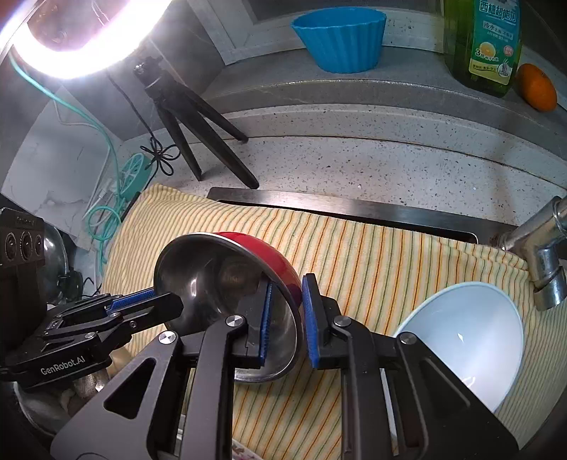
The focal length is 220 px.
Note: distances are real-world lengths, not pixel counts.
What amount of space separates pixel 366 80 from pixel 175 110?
0.694ft

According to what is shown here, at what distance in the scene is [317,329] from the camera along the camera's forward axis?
7.6cm

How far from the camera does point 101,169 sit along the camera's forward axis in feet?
1.291

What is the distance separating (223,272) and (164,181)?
0.314m

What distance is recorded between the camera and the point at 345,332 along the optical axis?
0.236 ft

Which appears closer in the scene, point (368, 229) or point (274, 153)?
point (368, 229)

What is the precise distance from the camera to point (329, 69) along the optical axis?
20.7 cm

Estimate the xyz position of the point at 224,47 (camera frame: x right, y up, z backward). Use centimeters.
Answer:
(-10.3, 32.1, -28.1)

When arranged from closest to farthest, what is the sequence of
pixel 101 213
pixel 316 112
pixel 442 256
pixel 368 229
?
pixel 442 256, pixel 368 229, pixel 316 112, pixel 101 213

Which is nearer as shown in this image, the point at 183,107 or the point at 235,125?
the point at 183,107

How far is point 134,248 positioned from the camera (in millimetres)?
280

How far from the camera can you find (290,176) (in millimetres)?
269

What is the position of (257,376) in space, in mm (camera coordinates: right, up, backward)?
(-15, -95, -114)

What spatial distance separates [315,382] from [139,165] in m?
0.490

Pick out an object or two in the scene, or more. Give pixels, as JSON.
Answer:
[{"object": "white ceramic bowl", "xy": [471, 336]}, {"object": "chrome tap", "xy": [542, 255]}]

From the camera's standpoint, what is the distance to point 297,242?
0.644 ft

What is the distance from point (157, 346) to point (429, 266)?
0.607 ft

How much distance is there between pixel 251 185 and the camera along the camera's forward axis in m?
0.275
